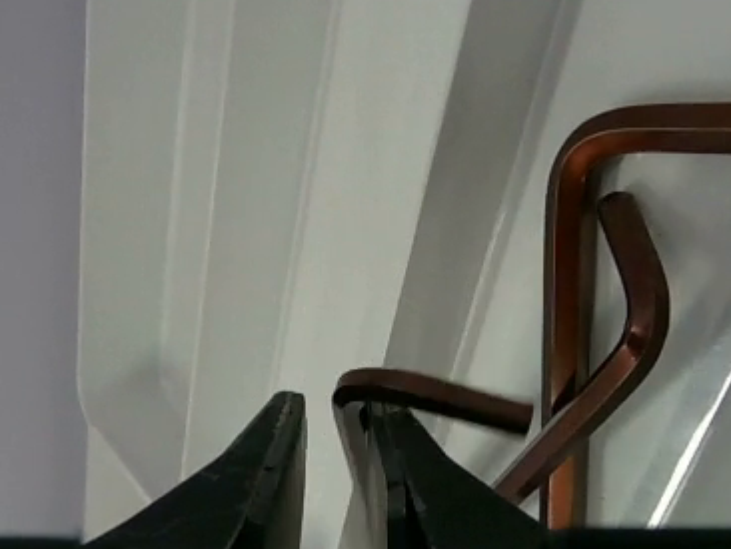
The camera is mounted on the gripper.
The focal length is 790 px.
Point (102, 36) sits 30 centimeters from the camera.
Point (174, 44) sits 32 centimeters from the camera.
Point (122, 250) sits 34 centimeters from the camera.
Point (564, 334) sits 19 centimeters from the camera.
Point (200, 520) sits 8 centimeters from the camera.
